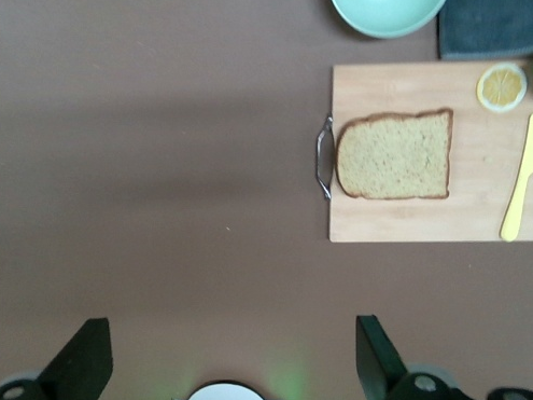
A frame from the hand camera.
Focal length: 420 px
Tell me the distance from the viewpoint to the bread near (392, 155). (in centimeters)

It's roughly 51.6 cm from the lens.

Tell me if the bread near (392, 155) is wider than 20 cm. (Y/N)

N

i need the depth for the lemon slice near (502, 85)
(in centimeters)

About 49.8 cm from the camera.

The cutting board is how far from the camera in centimeters?

That's 52.2 cm.

